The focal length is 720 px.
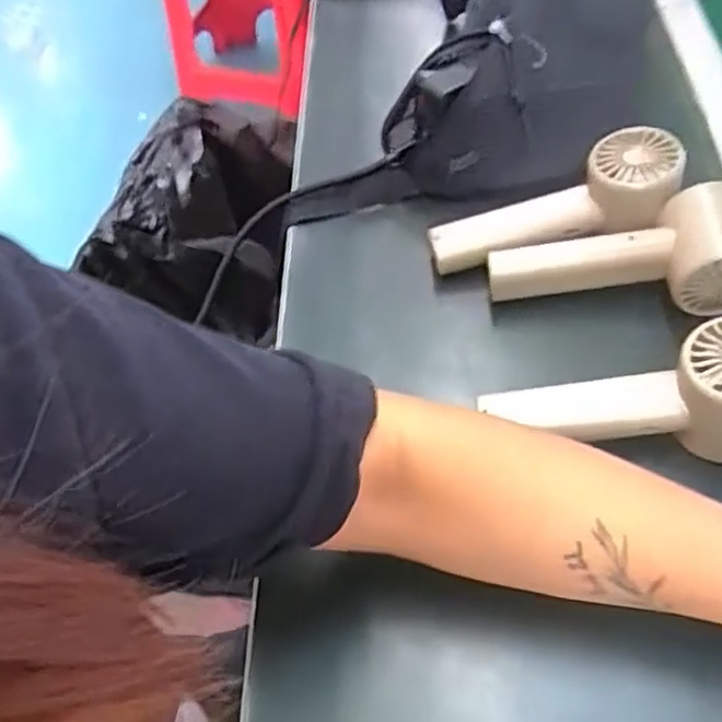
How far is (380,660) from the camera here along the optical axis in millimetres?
330

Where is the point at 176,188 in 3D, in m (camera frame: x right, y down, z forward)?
(-0.195, -0.180, 0.795)

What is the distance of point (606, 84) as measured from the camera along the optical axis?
60.6 centimetres

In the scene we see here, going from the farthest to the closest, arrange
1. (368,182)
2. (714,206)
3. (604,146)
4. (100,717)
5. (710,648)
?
(368,182) > (604,146) > (714,206) > (710,648) > (100,717)

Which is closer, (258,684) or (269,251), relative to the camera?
(258,684)

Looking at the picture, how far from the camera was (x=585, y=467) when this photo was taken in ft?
0.93

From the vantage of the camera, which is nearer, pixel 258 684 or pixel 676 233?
pixel 258 684

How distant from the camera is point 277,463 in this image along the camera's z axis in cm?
24.1

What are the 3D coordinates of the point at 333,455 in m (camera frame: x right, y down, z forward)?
(-0.010, 0.034, 0.254)

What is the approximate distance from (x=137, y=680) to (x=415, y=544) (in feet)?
0.39

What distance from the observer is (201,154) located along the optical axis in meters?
0.84

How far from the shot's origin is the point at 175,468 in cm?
21.7

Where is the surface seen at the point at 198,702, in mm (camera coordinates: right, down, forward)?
(-53, 112, 228)

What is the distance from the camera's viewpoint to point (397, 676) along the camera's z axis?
32.5cm

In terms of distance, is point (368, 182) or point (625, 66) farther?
point (625, 66)

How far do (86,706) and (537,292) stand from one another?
1.107 feet

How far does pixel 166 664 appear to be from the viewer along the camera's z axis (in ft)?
0.72

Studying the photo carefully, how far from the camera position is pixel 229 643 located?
0.786 ft

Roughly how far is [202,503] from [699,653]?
0.806 ft

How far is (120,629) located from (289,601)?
0.487ft

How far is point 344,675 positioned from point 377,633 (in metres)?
0.03

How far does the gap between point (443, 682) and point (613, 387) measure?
177mm

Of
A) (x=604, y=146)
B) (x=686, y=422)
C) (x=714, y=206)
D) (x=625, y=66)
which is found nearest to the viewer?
(x=686, y=422)
